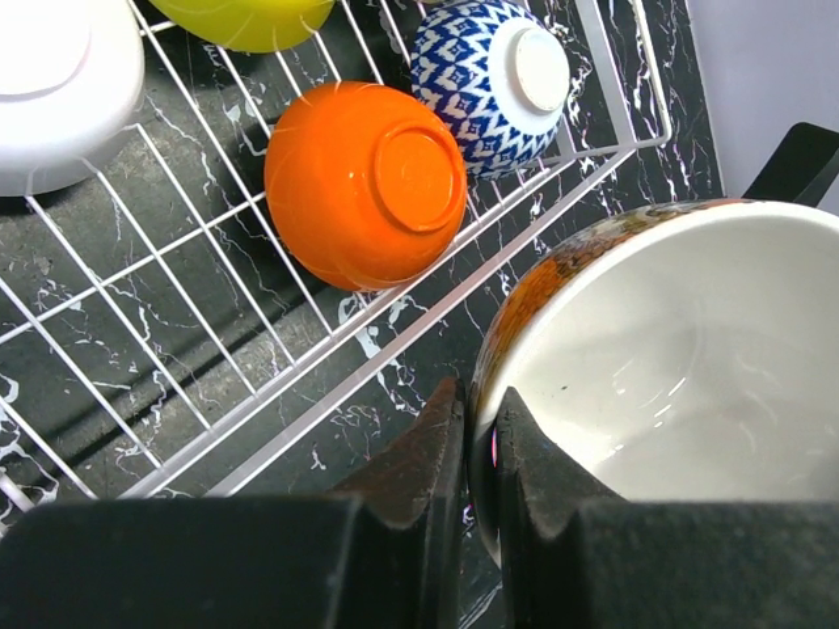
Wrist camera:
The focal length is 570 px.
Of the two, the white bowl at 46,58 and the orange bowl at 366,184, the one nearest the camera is the white bowl.
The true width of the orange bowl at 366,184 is 10.1 centimetres.
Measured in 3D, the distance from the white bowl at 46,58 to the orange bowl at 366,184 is 12.5 centimetres.
